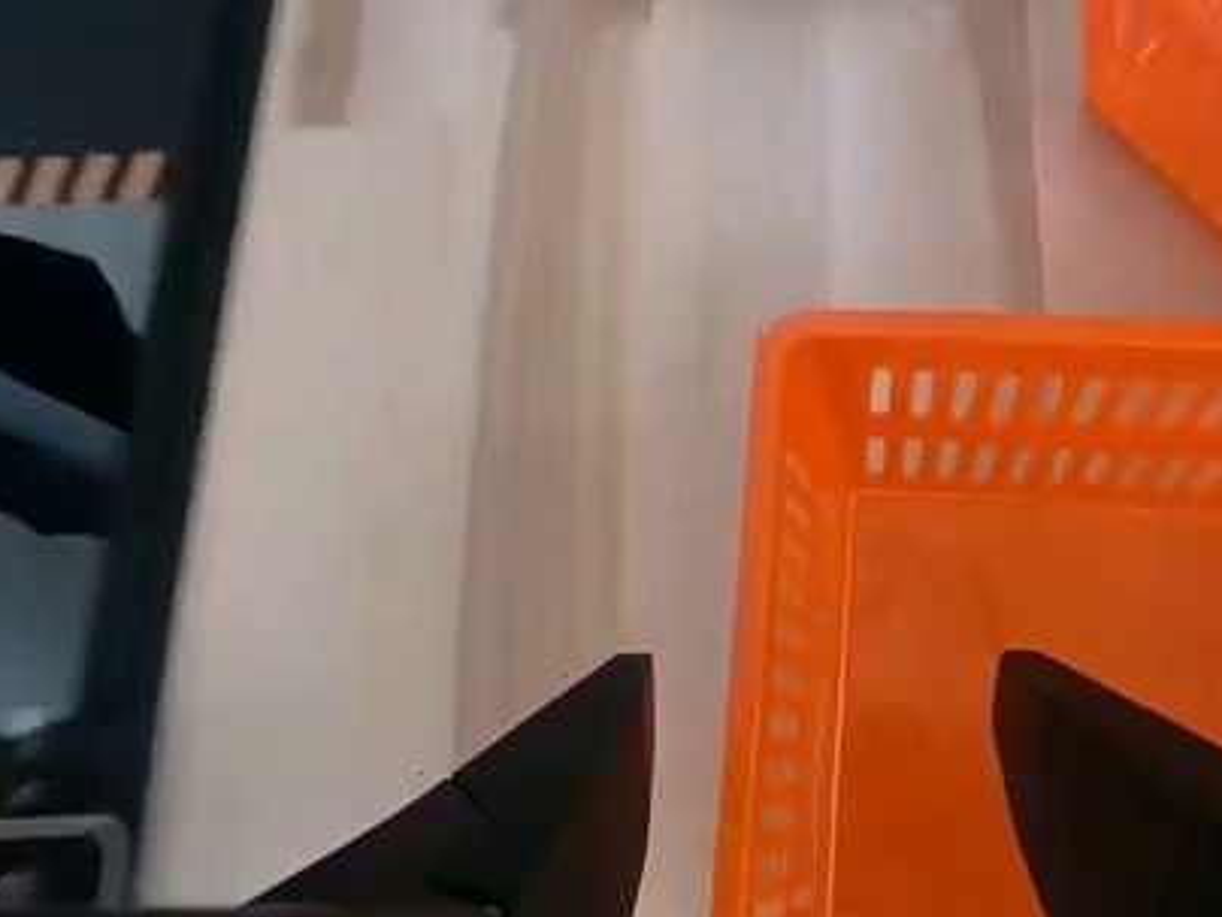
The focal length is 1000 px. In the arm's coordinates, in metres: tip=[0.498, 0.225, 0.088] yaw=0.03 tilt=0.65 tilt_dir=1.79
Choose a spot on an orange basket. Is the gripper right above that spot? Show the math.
Orange basket: at (1217, 682)
Where the gripper would land: (874, 764)
Offset right in the picture ≈ 0.065 m
Offset up in the picture ≈ 0.015 m
Picture right, in the arm's axes = (cos(yaw), sin(yaw)) = (cos(0.03), sin(0.03)) = (1.000, 0.030)
Picture up, in the arm's axes = (-sin(yaw), cos(yaw)) = (-0.030, 1.000)
Move = offset right × picture right + offset up × picture up = 0.065 × (1.000, 0.030) + 0.015 × (-0.030, 1.000) = (0.065, 0.017) m
Goal = tip + move = (0.498, 0.225) + (0.065, 0.017) = (0.563, 0.242) m
Length of the move = √(0.065² + 0.017²) = 0.067 m
Lined up (within 0.02 m)? 0.067 ≥ 0.02, so no
